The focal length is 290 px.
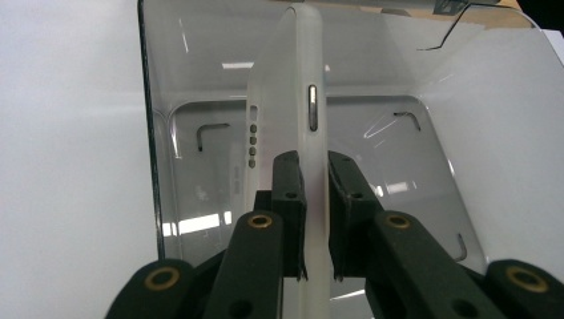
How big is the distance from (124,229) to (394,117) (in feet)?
0.723

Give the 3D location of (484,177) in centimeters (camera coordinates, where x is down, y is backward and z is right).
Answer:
(1.4, -22.1, 15.6)

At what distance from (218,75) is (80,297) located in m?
0.159

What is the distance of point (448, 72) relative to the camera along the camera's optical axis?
9.21 inches

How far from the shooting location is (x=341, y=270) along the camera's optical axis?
0.081m

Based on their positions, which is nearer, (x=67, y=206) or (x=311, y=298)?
(x=311, y=298)

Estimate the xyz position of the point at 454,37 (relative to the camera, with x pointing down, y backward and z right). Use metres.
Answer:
(-0.084, -0.197, 0.118)

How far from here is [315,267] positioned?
0.087m

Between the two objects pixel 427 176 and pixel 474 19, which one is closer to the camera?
pixel 474 19

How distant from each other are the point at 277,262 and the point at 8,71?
21.4 centimetres

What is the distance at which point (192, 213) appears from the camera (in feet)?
0.575

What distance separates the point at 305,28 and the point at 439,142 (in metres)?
0.211

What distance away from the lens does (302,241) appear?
3.13 inches

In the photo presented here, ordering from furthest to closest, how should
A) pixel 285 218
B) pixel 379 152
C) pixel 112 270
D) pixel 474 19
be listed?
pixel 379 152, pixel 474 19, pixel 112 270, pixel 285 218

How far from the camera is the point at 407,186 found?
230mm

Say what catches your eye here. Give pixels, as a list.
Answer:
- clear grey plastic box (466,133)
- slim white phone (293,100)

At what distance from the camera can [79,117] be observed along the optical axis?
17.6 cm

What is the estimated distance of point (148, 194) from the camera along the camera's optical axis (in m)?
0.173
